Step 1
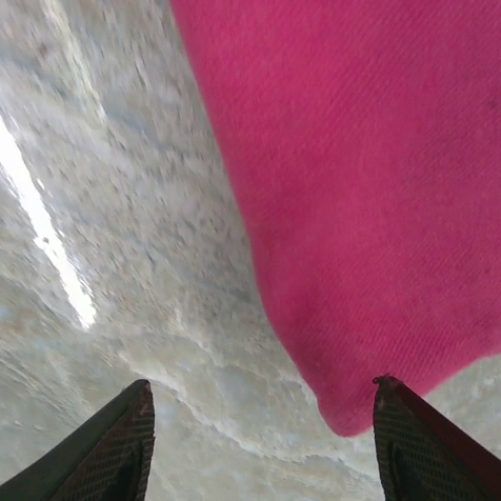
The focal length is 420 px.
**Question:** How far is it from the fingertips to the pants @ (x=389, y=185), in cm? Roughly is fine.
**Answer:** 6 cm

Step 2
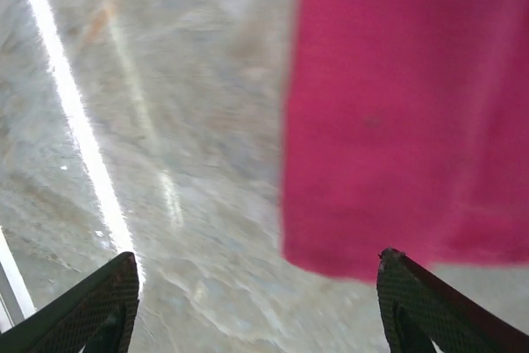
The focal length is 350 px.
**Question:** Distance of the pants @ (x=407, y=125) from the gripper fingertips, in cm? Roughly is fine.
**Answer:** 15 cm

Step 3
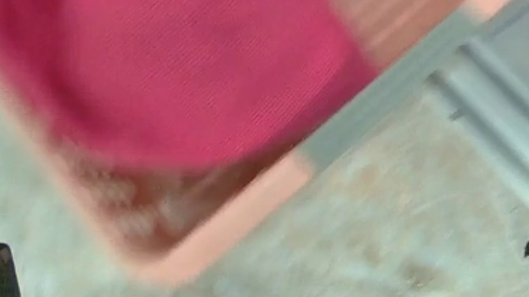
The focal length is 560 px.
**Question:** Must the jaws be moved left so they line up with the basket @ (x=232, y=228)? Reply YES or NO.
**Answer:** YES

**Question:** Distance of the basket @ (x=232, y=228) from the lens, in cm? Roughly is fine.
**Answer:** 17 cm

